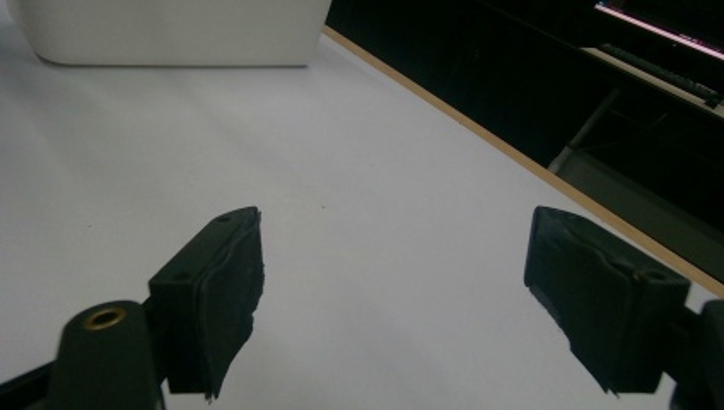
Operator: What is the depth value of point 50,294?
Robot: Estimated at 15.7 centimetres.
Operator: In terms of distance from the camera, by what margin does point 656,45 exceed point 525,292?
Robot: Roughly 104.5 centimetres farther from the camera.
Operator: What's the z-distance of point 53,231 from the camera?
Robot: 17.9 centimetres from the camera.
Operator: what's the real distance point 275,106 to point 292,388
Robot: They're about 26.1 centimetres apart.
Operator: Tell me: point 217,199 or point 275,106, which is nearer the camera?
Robot: Point 217,199 is closer to the camera.
Operator: Estimate the camera's range to point 292,388.
Robot: About 16.1 centimetres from the camera.
Operator: Say how far point 50,294 is from point 53,231.
Robot: Looks like 3.8 centimetres.
